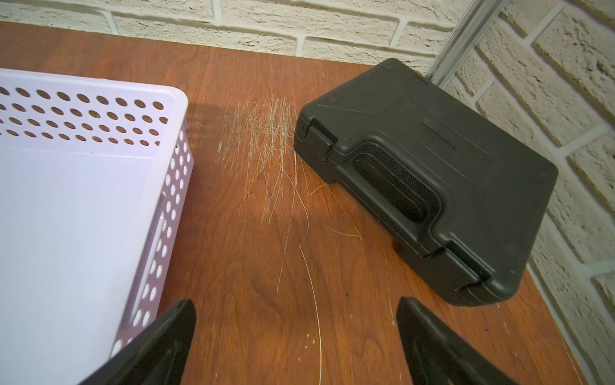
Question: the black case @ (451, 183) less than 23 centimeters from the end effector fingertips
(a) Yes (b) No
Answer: a

